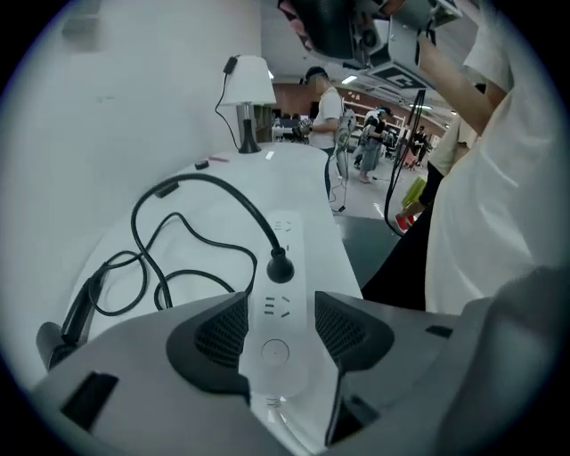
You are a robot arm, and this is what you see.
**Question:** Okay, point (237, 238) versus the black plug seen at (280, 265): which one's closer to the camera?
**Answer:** the black plug seen at (280, 265)

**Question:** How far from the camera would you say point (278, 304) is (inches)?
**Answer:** approx. 4.9 inches

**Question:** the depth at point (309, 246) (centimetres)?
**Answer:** approx. 19.4 centimetres

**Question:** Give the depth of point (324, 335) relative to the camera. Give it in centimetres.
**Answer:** approx. 7.7 centimetres

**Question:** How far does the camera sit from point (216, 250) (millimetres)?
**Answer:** approx. 184 millimetres

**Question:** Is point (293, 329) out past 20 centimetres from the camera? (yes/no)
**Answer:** no

